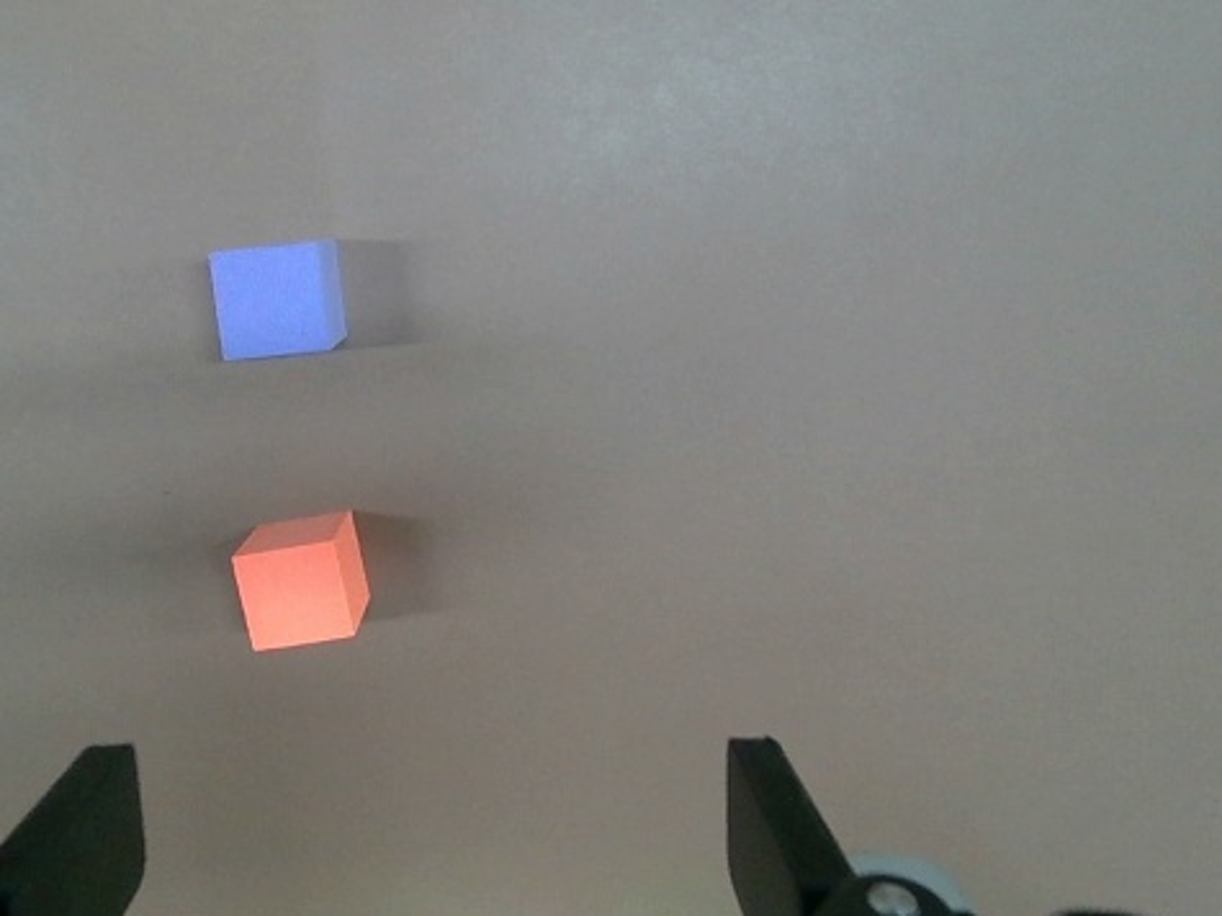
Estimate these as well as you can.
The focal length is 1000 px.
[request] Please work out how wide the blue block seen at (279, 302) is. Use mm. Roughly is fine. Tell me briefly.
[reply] I'd estimate 67 mm.
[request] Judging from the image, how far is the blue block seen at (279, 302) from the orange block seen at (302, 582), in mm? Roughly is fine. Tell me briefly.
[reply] The distance is about 163 mm.
